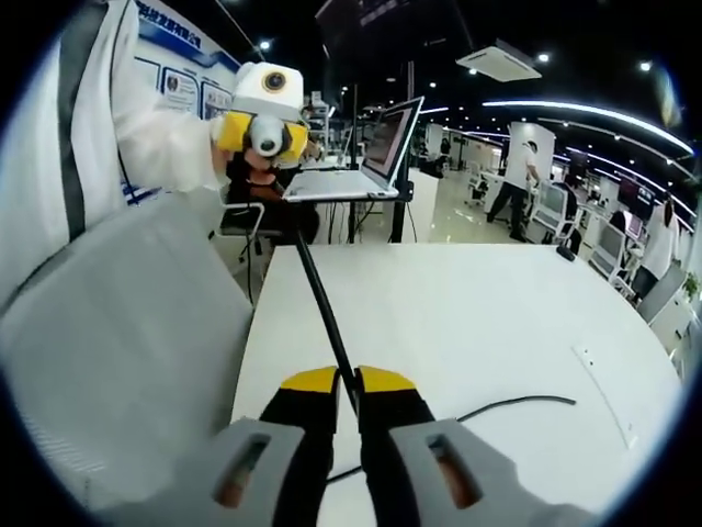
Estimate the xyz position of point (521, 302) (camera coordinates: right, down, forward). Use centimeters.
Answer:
(37.3, 8.3, 39.9)

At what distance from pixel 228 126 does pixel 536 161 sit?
374.5 cm

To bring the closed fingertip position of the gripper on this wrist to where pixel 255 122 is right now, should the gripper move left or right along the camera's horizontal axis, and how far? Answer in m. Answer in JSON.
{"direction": "left", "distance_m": 0.065}

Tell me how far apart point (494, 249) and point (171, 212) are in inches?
31.10

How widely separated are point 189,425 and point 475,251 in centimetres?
73.3

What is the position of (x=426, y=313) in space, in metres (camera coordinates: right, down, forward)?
(0.130, 0.085, 0.378)

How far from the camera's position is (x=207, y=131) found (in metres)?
0.213

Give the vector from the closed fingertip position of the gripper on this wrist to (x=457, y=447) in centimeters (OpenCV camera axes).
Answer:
(2.6, -1.1, -8.2)

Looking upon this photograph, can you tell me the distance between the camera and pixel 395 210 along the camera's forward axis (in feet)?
2.301

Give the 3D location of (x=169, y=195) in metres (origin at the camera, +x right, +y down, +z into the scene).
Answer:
(-0.248, -0.093, 0.233)

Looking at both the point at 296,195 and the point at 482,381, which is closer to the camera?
the point at 482,381

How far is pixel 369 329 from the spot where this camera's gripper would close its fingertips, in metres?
0.223

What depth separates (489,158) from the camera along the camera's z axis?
14.099 ft

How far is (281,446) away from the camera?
0.153ft

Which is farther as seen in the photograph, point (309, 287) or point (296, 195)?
point (296, 195)

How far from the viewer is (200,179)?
0.775ft

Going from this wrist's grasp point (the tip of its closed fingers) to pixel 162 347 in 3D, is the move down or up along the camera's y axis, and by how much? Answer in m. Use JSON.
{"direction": "down", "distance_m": 0.033}

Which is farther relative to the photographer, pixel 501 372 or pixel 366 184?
pixel 366 184

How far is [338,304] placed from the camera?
393 millimetres

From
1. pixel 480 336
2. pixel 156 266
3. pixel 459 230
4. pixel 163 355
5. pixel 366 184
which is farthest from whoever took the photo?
pixel 459 230

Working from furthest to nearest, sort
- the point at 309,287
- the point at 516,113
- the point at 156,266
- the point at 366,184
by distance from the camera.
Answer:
the point at 516,113 → the point at 366,184 → the point at 309,287 → the point at 156,266

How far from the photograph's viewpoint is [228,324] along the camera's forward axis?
0.303 metres

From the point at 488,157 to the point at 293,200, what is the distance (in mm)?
5632

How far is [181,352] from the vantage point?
0.680 ft

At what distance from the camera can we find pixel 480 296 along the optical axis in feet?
1.373

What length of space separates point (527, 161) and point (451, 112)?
2875mm

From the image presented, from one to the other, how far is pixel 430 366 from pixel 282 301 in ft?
0.869
